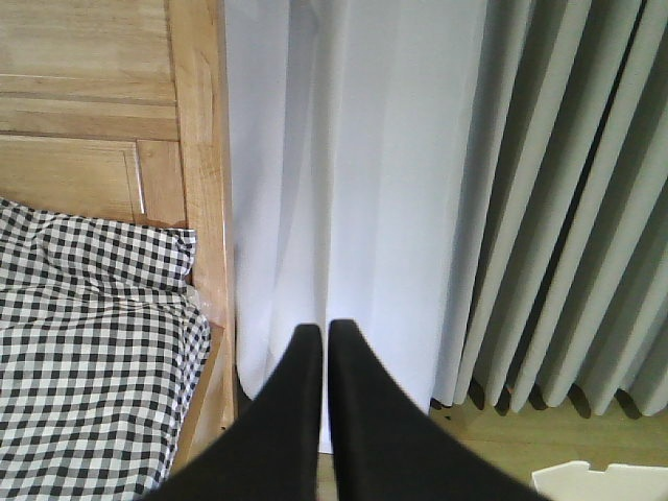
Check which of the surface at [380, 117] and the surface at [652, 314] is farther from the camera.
The surface at [652, 314].
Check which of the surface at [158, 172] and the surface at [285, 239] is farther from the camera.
The surface at [285, 239].
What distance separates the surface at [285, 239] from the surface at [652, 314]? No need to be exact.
83 centimeters.
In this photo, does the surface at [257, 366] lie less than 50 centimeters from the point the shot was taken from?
No.
